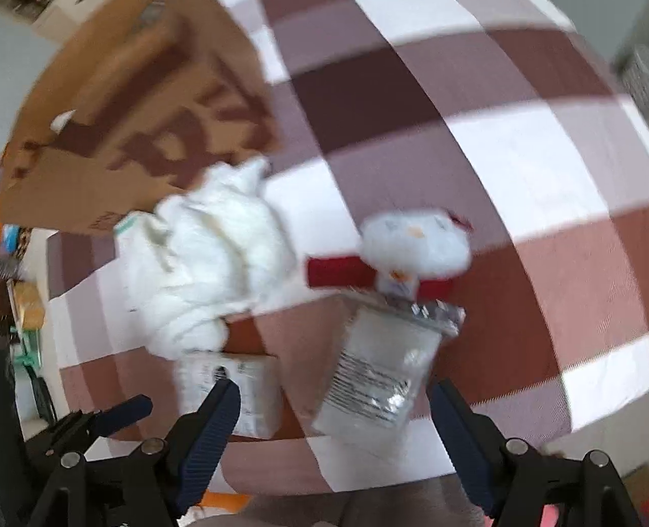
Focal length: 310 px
Looking at the spot at <328, 41> and the spot at <469, 432>, what sits nearer the lens is the spot at <469, 432>.
The distance from the camera to the spot at <276, 457> is 22.2 centimeters.
The z-distance from the camera to the spot at <92, 273> is 31.3 centimeters.
Comparing the spot at <256, 130> with the spot at <531, 299>, the nearer to the camera is the spot at <531, 299>.
Relative to the camera, the spot at <364, 380> sits at a depth of 17.9 centimeters.
The spot at <469, 432> and the spot at <276, 457> sit about 20.6 centimeters from each other.
distance from the spot at <328, 41> to the spot at <256, 130> is roughly 13.0 centimeters
